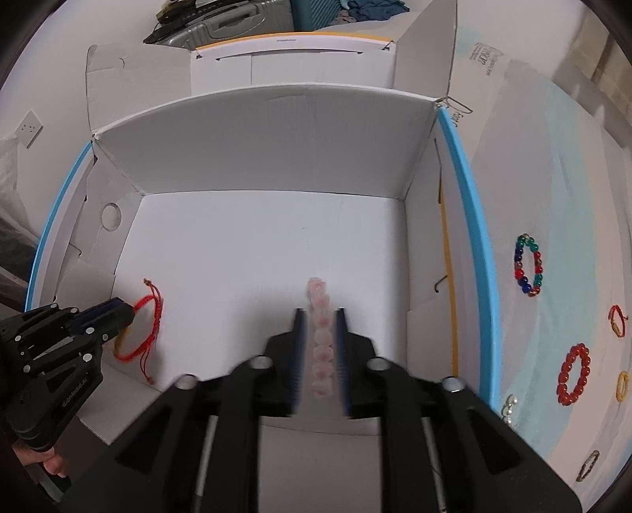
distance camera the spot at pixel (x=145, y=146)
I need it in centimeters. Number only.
18
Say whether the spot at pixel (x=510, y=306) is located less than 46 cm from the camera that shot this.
yes
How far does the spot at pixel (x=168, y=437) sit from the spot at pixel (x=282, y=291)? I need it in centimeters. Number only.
17
